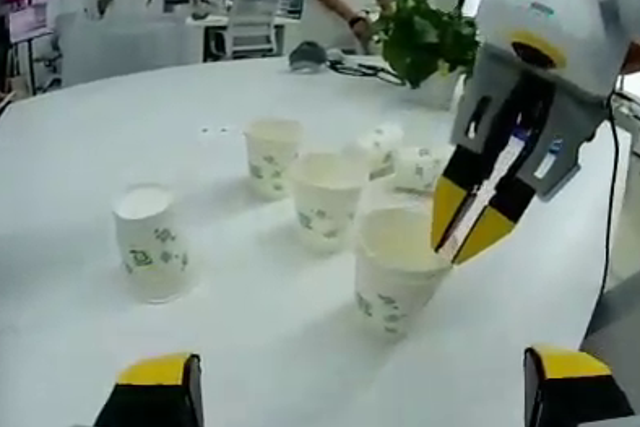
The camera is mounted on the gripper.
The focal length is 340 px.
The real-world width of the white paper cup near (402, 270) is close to 2.4 in.
